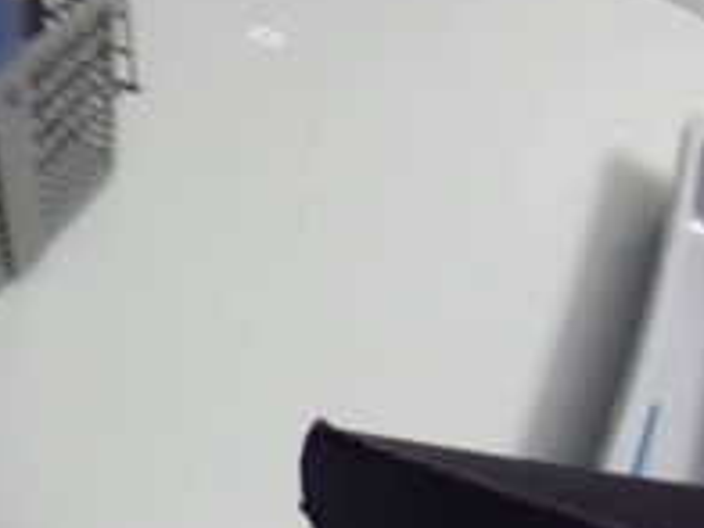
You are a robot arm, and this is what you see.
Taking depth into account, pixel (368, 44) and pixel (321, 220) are 146 mm apart.
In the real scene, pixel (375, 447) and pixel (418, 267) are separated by 296 mm, point to point.
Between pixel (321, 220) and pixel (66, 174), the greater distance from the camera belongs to pixel (321, 220).
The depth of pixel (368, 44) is 483 mm.
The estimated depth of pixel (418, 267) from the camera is 386 mm.
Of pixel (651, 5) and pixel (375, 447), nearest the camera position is pixel (375, 447).
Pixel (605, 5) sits 578 mm from the camera.
